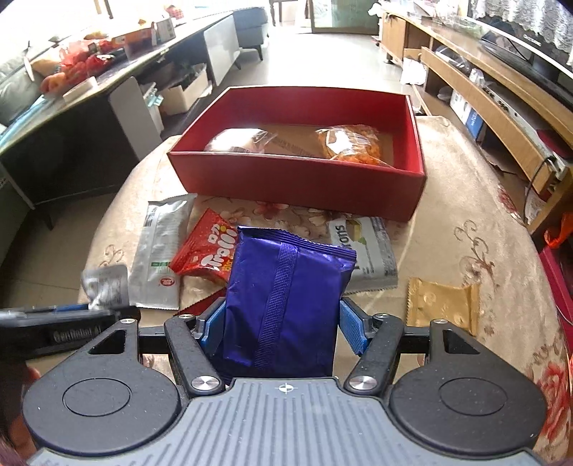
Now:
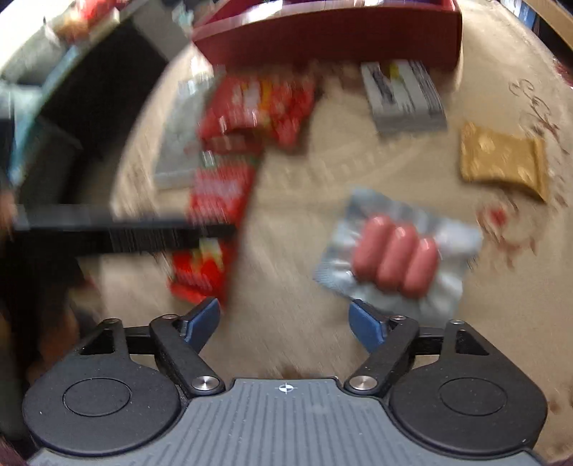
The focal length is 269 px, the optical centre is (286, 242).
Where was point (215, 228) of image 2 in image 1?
hidden
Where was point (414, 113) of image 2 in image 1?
[372, 273]
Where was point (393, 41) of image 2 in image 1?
[360, 198]
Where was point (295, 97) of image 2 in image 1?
hidden
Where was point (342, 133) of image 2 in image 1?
hidden
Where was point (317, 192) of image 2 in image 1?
hidden
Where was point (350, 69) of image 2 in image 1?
[318, 222]
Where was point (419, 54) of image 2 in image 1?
[380, 210]
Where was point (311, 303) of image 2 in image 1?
hidden
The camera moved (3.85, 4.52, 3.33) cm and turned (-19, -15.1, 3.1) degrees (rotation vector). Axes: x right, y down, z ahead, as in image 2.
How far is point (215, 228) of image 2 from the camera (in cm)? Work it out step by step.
In image 1: hidden, so can't triangulate
Depth by eye ≈ 15.6 cm
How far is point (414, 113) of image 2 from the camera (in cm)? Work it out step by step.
In image 1: (372, 273)
Lens distortion: too large to triangulate
Depth by eye ≈ 16.1 cm
